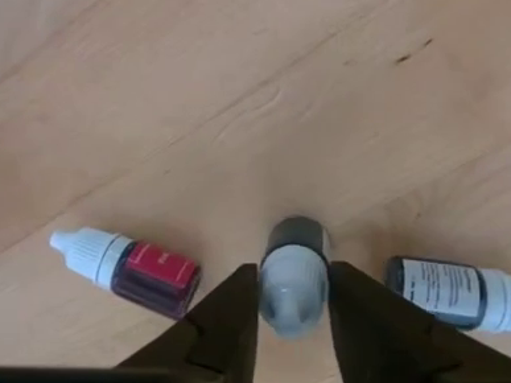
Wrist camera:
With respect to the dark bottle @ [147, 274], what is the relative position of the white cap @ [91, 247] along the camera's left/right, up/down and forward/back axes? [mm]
19 mm left; 8 mm up; 5 mm forward
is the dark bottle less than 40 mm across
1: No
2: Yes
2
